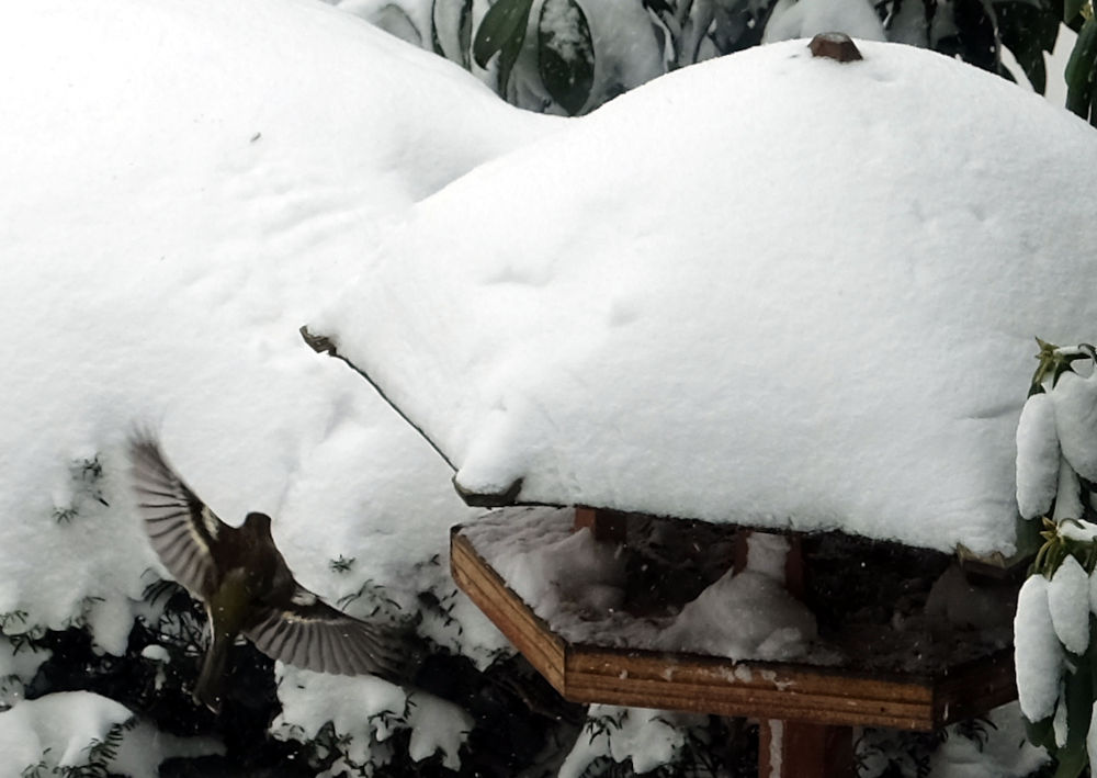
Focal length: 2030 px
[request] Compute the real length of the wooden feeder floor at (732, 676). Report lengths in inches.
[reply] About 14.1 in
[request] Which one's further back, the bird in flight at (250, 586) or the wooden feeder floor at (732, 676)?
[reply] The bird in flight
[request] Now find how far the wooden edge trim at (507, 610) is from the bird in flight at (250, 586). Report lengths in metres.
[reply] About 0.252 m
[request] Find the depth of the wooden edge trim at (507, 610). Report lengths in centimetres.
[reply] About 139.1 cm
